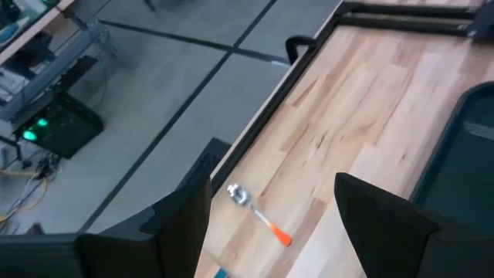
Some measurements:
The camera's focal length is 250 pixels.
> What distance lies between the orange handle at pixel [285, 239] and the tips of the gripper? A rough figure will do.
About 399 millimeters
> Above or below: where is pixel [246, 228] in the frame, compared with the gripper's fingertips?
Below
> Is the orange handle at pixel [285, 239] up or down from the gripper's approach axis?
Down
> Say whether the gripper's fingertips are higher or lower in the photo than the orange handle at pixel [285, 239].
Higher
